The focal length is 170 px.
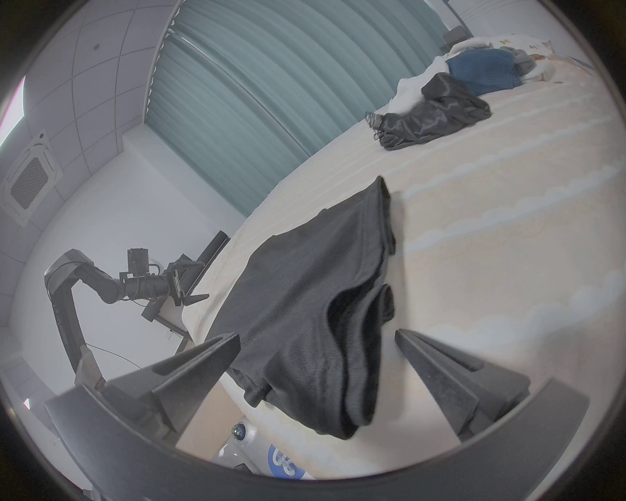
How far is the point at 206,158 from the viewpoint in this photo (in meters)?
1.97

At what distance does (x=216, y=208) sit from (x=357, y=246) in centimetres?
280.9

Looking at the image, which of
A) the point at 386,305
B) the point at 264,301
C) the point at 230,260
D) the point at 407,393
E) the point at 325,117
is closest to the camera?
the point at 407,393

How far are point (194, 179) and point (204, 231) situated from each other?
85.9cm

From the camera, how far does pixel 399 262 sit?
0.12 m

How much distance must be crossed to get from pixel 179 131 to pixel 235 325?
2931 mm

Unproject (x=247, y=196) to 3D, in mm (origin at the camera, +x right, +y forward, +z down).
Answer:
(-949, 2331, -802)

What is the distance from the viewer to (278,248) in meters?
0.27

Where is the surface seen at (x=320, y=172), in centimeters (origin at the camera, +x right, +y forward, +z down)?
(2.9, 56.6, -27.8)

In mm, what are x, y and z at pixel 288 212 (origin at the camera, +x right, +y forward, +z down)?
(-68, 474, -109)

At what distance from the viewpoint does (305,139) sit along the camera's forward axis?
1.50 m

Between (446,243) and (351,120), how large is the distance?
5.335 feet

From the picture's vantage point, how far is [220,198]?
2.46m

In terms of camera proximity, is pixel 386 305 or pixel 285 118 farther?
pixel 285 118

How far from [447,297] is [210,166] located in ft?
9.20

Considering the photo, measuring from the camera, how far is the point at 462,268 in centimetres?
8.2

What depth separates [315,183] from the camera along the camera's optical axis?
49.3cm

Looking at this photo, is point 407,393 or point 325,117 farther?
point 325,117

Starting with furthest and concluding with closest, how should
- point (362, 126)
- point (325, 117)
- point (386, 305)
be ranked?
1. point (325, 117)
2. point (362, 126)
3. point (386, 305)

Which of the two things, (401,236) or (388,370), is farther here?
(401,236)

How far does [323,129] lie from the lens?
4.502 feet

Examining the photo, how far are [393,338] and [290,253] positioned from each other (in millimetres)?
172

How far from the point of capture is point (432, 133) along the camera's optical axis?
7.41 inches
